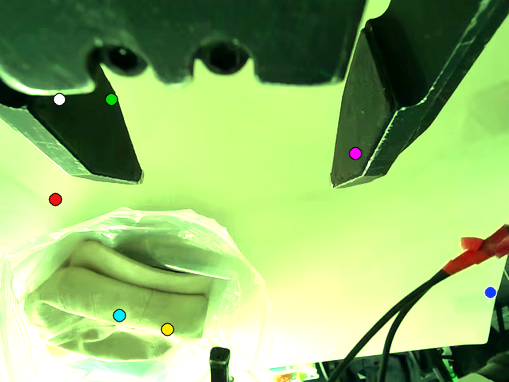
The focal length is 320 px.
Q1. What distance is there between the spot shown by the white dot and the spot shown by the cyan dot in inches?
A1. 10.8 inches.

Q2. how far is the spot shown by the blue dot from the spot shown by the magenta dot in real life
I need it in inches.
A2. 16.9 inches.

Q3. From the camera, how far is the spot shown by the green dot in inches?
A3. 3.4 inches.

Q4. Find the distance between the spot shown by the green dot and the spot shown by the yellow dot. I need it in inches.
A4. 10.5 inches.

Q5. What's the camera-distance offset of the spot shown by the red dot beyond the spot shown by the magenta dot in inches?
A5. 6.8 inches.

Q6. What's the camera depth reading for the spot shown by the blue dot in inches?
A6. 15.3 inches.

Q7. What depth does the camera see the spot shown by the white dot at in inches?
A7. 2.6 inches.

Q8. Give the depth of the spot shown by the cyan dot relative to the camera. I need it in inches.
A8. 11.4 inches.

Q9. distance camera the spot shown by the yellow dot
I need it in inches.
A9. 11.7 inches.

